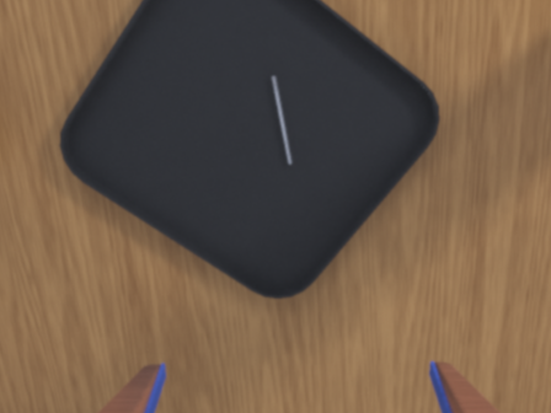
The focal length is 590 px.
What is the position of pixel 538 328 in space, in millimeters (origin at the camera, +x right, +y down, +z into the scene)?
(200, 93, 440)

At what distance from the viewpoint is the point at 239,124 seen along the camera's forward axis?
384mm

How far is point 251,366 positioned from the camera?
45.6 centimetres

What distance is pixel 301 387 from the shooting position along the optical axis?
1.518 ft

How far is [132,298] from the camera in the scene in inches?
17.18

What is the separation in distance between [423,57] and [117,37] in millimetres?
195

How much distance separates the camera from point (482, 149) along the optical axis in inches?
15.35

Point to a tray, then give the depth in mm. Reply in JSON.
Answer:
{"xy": [219, 125], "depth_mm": 385}

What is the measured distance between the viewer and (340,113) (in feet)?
1.247

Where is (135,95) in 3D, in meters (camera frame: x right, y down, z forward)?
(-0.090, -0.072, 0.379)

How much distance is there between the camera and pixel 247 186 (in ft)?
1.312

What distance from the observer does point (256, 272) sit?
1.389 ft

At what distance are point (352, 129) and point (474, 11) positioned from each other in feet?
0.348
